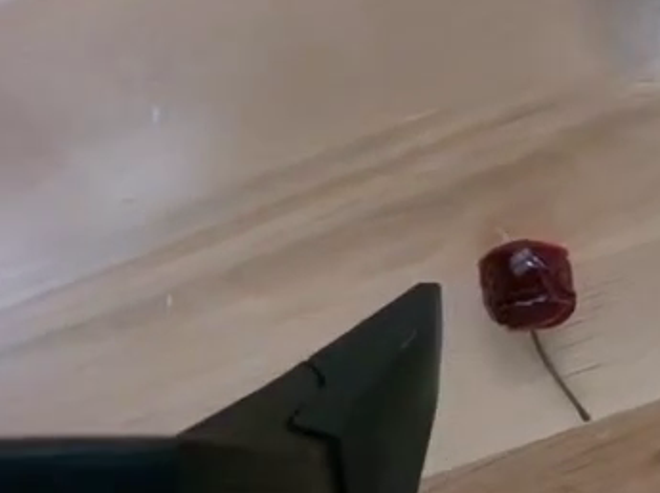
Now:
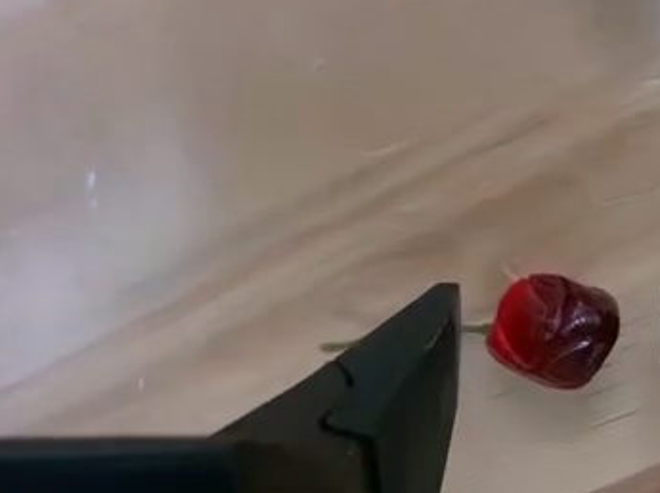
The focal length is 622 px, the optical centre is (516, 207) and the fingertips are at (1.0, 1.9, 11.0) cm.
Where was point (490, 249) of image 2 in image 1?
[489, 211]
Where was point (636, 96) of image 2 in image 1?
[623, 95]
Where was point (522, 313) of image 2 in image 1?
[507, 273]
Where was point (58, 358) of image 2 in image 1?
[98, 270]
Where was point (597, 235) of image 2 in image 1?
[581, 208]
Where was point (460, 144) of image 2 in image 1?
[473, 119]
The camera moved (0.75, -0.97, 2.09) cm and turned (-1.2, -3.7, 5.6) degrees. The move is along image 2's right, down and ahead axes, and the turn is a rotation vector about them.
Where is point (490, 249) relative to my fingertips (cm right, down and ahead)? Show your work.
In image 1: (489, 211)
Lens distortion: small
Corrected for the turn = (489, 211) rotated by (1.2, 3.7, -5.6) degrees = (529, 199)
Disparity in y = 199 - 249 = -50 px
Pixels from centre = 199 - 207 = -8 px
Depth = (focal length × move down - pixels from centre × move ahead) / disparity = (622 × (-0.97) - (-8) × 2.09) / (-50) = (-603.34 - (-16.72)) / (-50) = -586.62 / (-50) = 11.7 cm
Right of the camera = (x - centre x) × depth / focal length = (490 - 516) × 11.7 / 622 = -0.5 cm
Down from the camera = (y - centre y) × depth / focal length = (249 - 207) × 11.7 / 622 = 0.8 cm
From the fingertips = (right, down, depth) - fingertips = (-0.5, 0.8, 11.7) - (1.0, 1.9, 11.0) = (-1.5, -1.1, 0.7) cm
Between the fingers? maybe
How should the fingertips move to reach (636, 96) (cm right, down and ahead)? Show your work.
In image 1: (623, 95)
Lens distortion: small
Corrected for the turn = (623, 95) rotated by (1.2, 3.7, -5.6) degrees = (653, 68)
Disparity in y = 68 - 96 = -28 px
Pixels from centre = 68 - 207 = -139 px
Depth = (focal length × move down - pixels from centre × move ahead) / disparity = (622 × (-0.97) - (-139) × 2.09) / (-28) = (-603.34 - (-290.51)) / (-28) = -312.83 / (-28) = 11.2 cm
Right of the camera = (x - centre x) × depth / focal length = (636 - 516) × 11.2 / 622 = 2.2 cm
Down from the camera = (y - centre y) × depth / focal length = (96 - 207) × 11.2 / 622 = -2.0 cm
From the fingertips = (right, down, depth) - fingertips = (2.2, -2.0, 11.2) - (1.0, 1.9, 11.0) = (1.2, -3.9, 0.2) cm
Between the fingers? no
